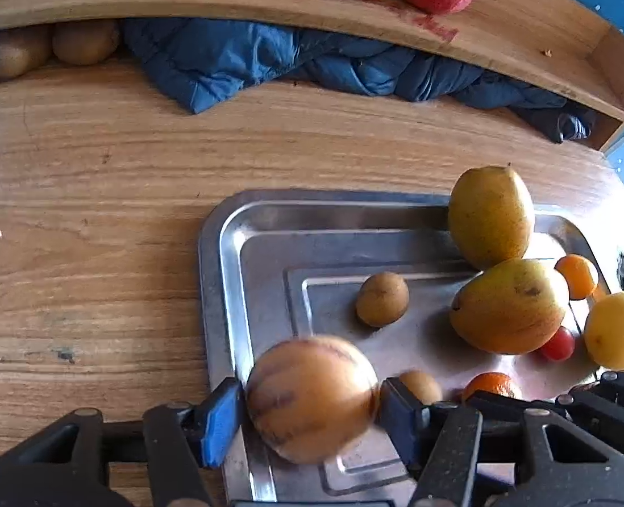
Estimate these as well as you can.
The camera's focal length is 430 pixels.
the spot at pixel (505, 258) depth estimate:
228 millimeters
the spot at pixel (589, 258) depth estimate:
291 millimeters
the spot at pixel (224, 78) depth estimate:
281 millimeters
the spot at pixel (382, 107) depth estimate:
332 millimeters
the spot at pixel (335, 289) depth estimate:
226 millimeters
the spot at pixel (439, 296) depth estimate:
241 millimeters
